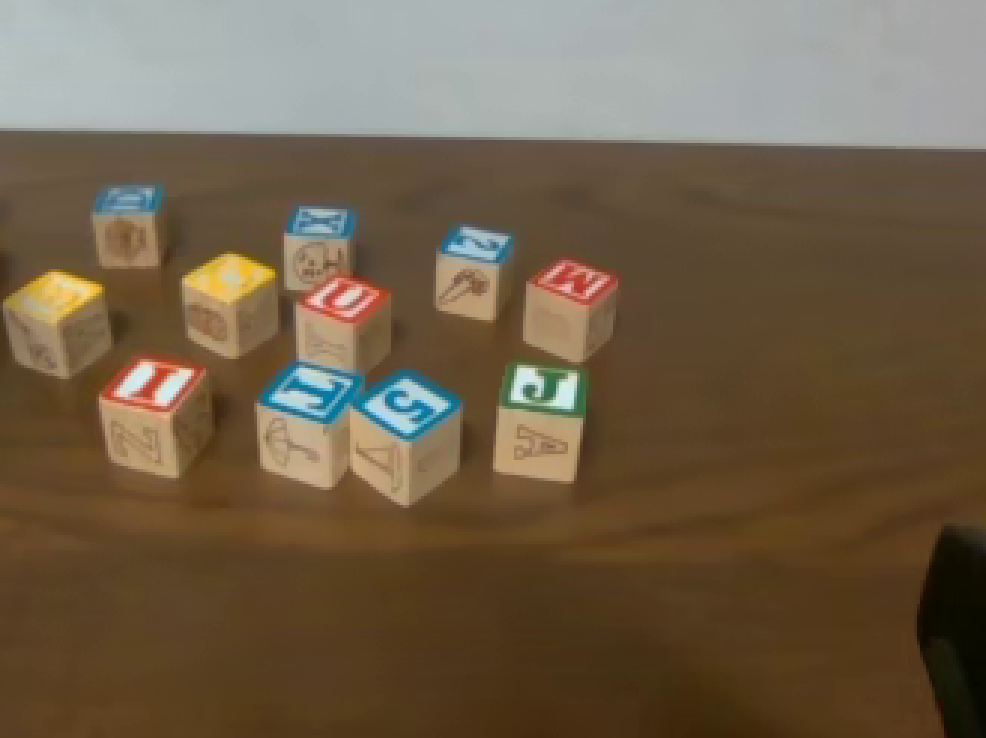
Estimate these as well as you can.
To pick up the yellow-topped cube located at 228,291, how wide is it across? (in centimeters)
3.7 centimeters.

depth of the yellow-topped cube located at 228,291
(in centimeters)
40.0 centimeters.

